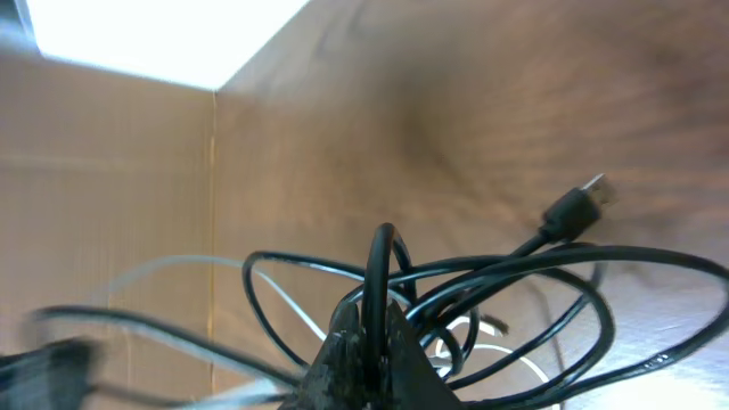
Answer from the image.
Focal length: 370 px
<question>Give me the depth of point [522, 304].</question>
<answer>28.5 cm</answer>
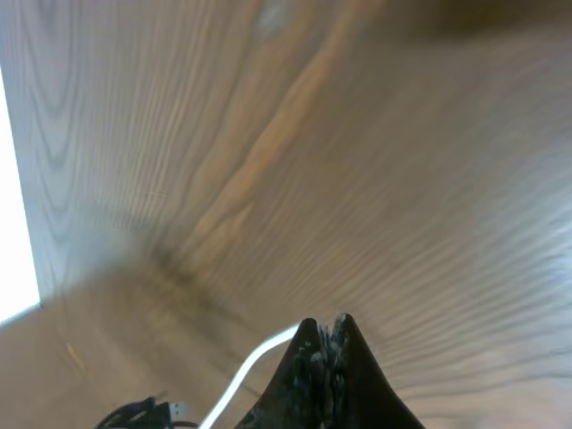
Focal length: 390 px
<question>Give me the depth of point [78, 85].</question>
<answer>35.3 cm</answer>
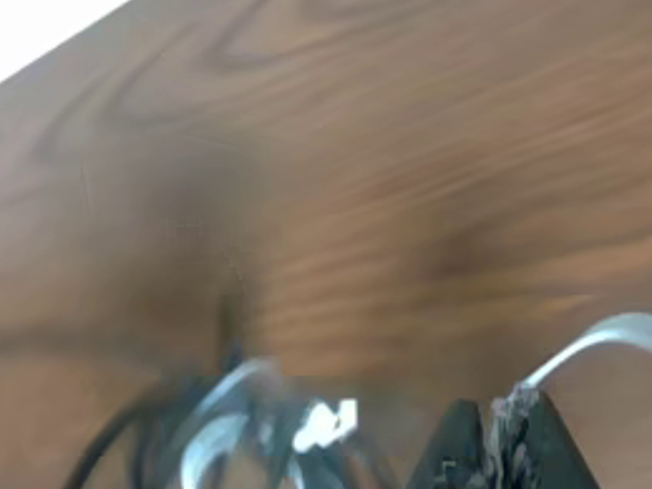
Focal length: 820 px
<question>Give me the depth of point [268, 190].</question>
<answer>52.4 cm</answer>
